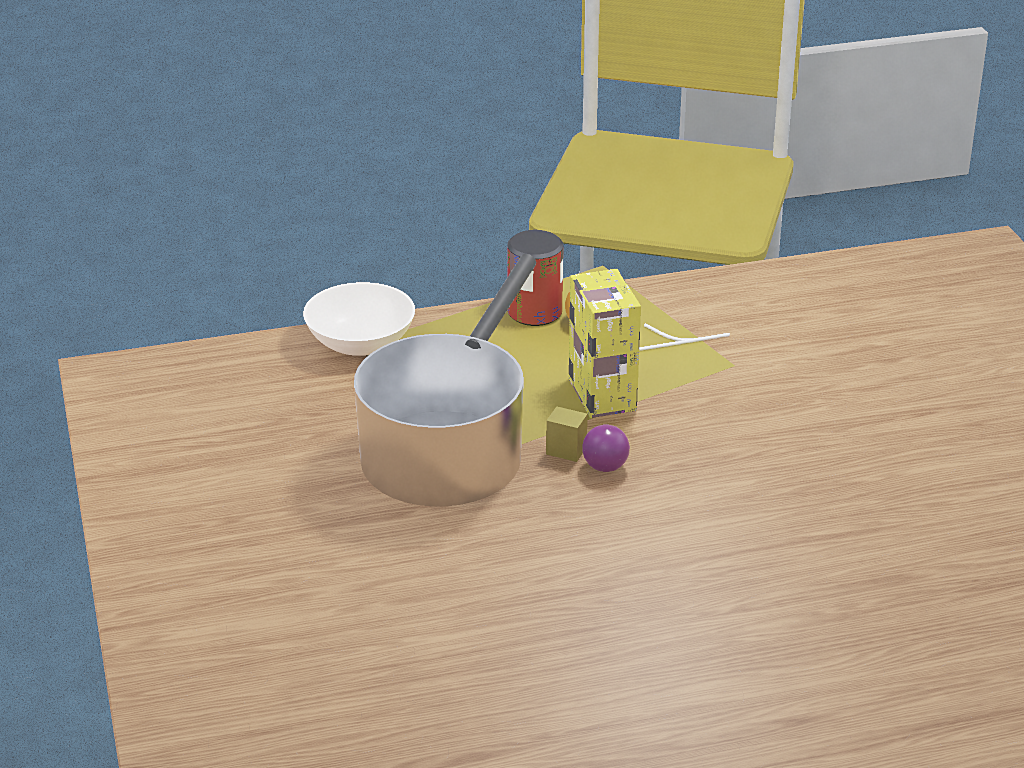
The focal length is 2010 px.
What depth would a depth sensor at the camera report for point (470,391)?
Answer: about 2.49 m
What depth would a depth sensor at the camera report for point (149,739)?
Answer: about 2.03 m
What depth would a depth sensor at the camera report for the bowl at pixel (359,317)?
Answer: about 2.69 m
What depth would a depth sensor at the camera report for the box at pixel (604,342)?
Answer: about 2.45 m
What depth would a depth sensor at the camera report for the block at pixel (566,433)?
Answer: about 2.41 m
